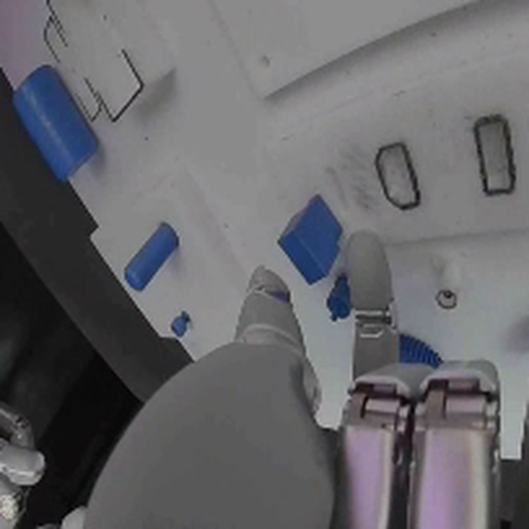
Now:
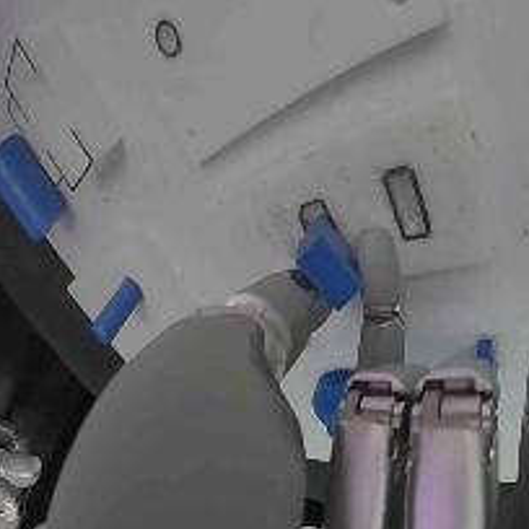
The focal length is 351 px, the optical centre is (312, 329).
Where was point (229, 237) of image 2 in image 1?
[291, 179]
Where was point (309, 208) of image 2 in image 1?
[388, 152]
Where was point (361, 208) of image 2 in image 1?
[446, 156]
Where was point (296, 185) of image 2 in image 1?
[377, 126]
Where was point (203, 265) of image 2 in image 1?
[252, 213]
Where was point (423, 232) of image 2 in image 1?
[507, 187]
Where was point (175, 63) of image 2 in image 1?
out of view
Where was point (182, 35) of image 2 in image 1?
out of view
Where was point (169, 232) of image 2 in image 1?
[217, 174]
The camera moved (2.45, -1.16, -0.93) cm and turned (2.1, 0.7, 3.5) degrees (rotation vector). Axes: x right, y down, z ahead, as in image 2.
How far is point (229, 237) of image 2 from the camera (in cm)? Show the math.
Same point in image 1: (291, 179)
Lens distortion: too large to triangulate
Depth ≈ 15.5 cm
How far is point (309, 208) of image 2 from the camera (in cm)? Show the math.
Same point in image 1: (388, 152)
Lens distortion: too large to triangulate
Depth ≈ 13.0 cm
